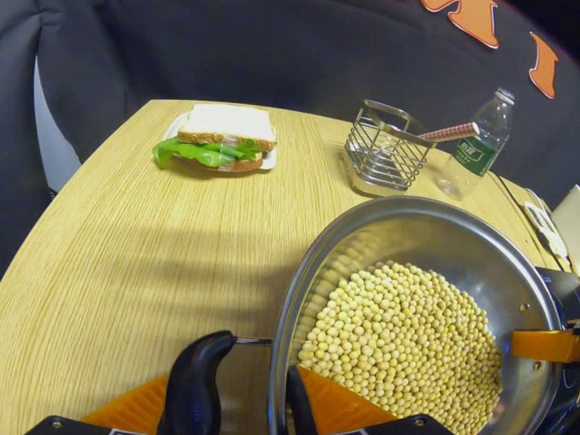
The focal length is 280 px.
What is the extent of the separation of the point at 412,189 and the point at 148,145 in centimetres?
37.5

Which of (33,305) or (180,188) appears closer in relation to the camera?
(33,305)

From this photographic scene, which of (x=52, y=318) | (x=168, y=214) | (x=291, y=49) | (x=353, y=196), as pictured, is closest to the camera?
(x=52, y=318)

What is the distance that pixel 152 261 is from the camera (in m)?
0.193

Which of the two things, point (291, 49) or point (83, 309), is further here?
point (291, 49)

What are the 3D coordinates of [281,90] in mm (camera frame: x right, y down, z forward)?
(-4, -308, 521)

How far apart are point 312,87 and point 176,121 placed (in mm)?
318

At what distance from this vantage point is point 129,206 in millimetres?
229

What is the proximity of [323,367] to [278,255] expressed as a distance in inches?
4.38

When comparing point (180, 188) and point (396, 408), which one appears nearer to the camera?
point (396, 408)

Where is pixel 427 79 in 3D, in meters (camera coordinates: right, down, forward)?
(0.323, -0.350, 0.475)

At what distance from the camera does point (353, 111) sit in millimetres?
562

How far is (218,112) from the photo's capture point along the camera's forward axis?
0.316 m

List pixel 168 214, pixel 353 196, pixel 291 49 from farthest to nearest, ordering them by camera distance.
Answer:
pixel 291 49 > pixel 353 196 > pixel 168 214

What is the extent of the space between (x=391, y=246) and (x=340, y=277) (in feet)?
0.183

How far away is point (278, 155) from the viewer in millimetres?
350

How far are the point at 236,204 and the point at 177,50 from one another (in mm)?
443

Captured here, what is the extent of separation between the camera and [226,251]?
21.7 cm

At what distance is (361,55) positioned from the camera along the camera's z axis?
0.444m

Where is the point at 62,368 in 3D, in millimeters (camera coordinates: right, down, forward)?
(-149, 115, 105)

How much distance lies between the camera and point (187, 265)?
7.80 inches

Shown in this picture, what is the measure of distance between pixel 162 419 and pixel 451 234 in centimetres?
25.5

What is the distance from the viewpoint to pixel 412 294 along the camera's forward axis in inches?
8.33
